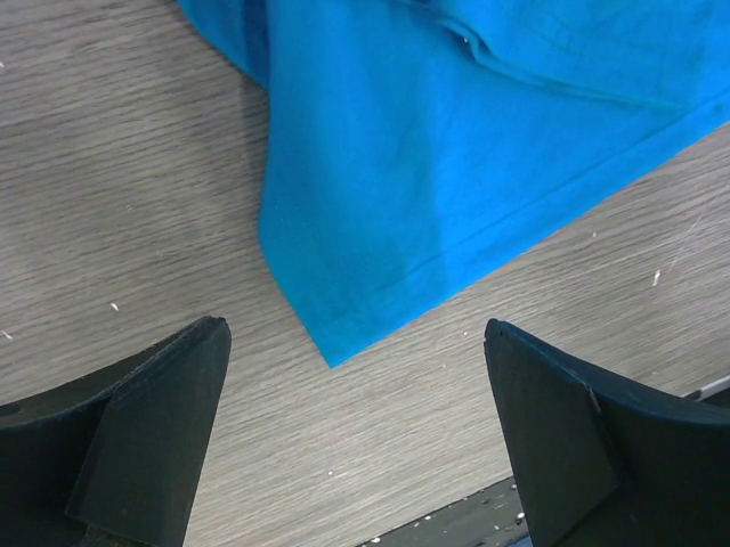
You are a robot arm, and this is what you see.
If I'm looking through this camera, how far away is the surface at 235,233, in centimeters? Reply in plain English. From the lens, the surface at 235,233 is about 15.9 centimeters away.
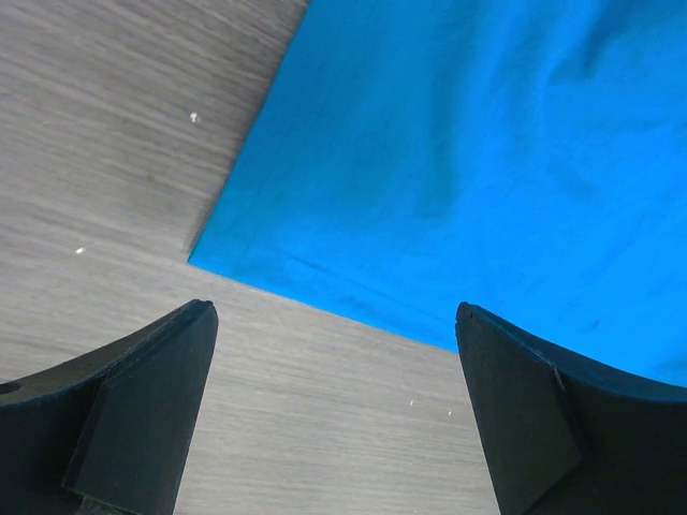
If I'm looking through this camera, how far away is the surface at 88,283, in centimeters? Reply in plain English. From the lens, the surface at 88,283 is about 17.7 centimeters away.
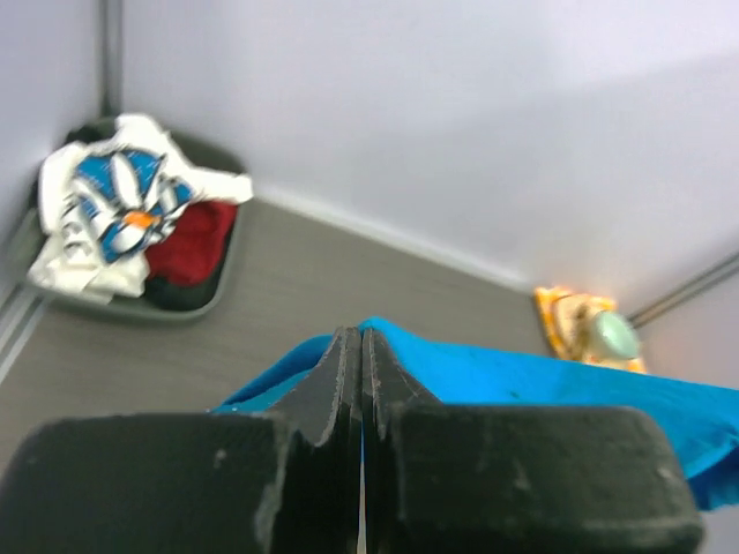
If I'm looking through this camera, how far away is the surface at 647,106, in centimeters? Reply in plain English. From the lens, the surface at 647,106 is about 69.1 centimeters away.
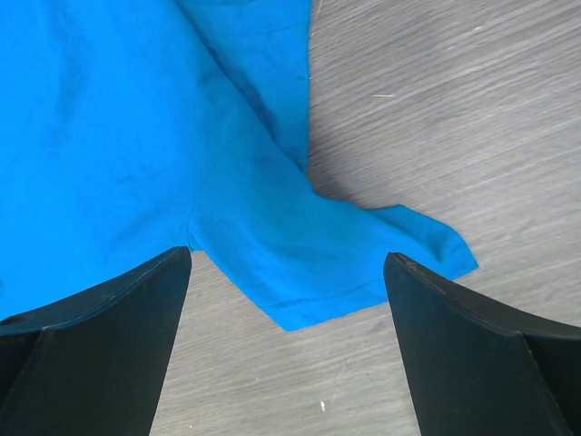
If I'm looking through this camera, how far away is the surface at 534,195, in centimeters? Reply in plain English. From the lens, the surface at 534,195 is about 21.3 centimeters away.
